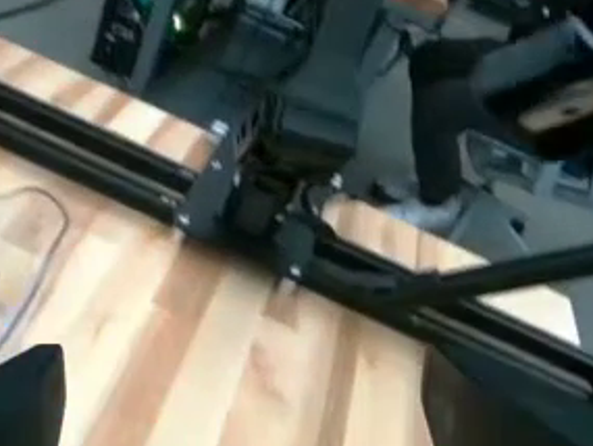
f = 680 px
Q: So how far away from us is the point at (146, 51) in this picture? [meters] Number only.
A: 2.055
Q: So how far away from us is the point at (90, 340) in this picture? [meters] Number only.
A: 0.469
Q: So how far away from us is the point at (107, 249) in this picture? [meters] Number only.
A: 0.552
